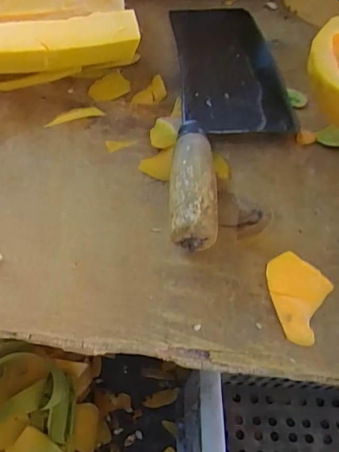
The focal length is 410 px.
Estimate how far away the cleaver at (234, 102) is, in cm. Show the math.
Edges: (207, 9), (205, 250)
True span ≈ 17.7 cm
Span in the image = sqrt((207 - 205)^2 + (250 - 9)^2) = 241 px
Depth = focal length * true span / span in the image = 410 * 17.7 / 241 = 30.1 cm
